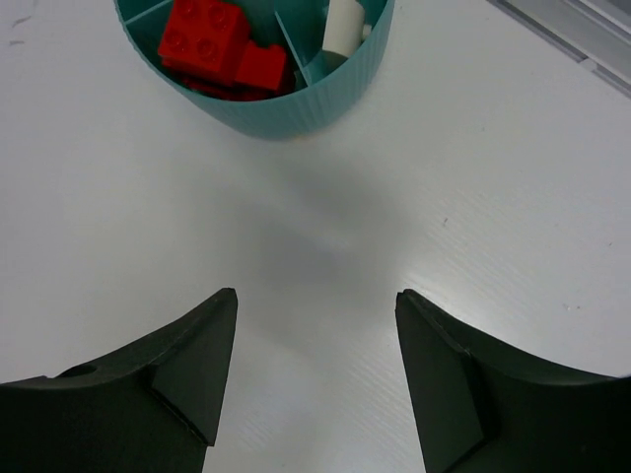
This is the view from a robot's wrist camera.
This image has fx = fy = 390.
From which side should air be blown at the red lego near (207, 34) to move it away from the photo's middle, left or right?
right
To move the red lego near (207, 34) off the picture by the shortest route, should it be slid right or left?
left
